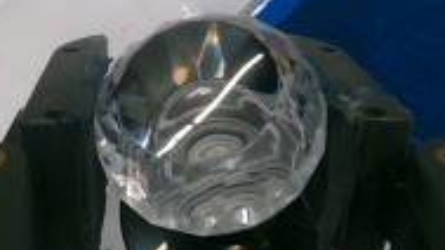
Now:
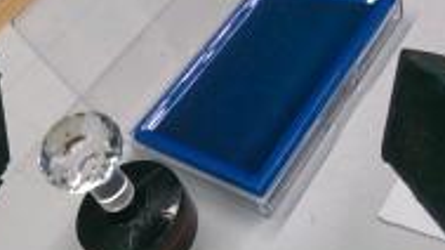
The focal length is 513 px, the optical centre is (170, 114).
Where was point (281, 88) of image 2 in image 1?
out of view
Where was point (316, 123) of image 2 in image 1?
out of view
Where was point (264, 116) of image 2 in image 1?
out of view
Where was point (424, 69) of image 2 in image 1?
on the gripper
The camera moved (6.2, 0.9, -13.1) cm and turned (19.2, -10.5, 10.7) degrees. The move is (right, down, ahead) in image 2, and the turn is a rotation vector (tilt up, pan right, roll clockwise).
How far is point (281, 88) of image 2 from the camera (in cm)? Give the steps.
In image 1: out of view, so can't triangulate
Depth ≈ 25.2 cm
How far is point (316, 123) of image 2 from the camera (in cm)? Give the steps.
In image 1: out of view, so can't triangulate
Depth ≈ 23.2 cm
